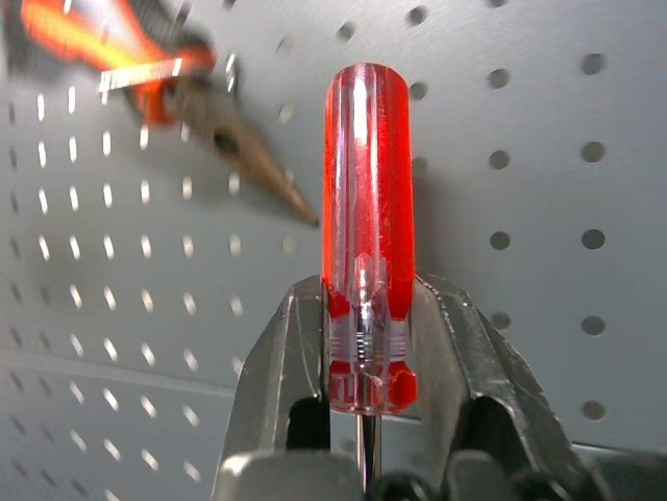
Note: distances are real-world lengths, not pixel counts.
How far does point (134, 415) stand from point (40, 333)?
70 mm

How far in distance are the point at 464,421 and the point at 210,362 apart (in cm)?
12.5

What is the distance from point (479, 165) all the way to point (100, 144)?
0.156m

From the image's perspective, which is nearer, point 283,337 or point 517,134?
point 283,337

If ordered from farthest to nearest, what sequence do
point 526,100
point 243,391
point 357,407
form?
point 526,100, point 357,407, point 243,391

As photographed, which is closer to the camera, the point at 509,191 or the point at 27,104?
the point at 509,191

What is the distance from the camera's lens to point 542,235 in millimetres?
124

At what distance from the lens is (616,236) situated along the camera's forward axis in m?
0.116

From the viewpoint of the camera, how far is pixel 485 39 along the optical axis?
12.6 centimetres

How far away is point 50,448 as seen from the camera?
0.205m

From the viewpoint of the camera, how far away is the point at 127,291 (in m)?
0.179

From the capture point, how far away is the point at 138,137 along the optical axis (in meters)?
0.169

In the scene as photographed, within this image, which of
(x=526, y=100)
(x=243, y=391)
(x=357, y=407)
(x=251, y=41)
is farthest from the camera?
(x=251, y=41)

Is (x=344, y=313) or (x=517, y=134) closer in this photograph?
(x=344, y=313)

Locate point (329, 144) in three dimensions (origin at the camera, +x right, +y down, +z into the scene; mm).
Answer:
(-1, -28, 107)

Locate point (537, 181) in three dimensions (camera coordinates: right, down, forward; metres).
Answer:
(0.061, -0.021, 0.122)

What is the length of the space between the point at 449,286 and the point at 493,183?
0.177 ft

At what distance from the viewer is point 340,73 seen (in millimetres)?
109

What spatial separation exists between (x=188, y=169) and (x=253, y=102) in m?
0.038

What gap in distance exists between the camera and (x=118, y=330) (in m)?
0.183

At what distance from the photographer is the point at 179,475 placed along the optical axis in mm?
174

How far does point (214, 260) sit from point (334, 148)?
0.260 ft

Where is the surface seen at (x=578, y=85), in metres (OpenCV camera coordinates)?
(0.071, -0.049, 0.118)
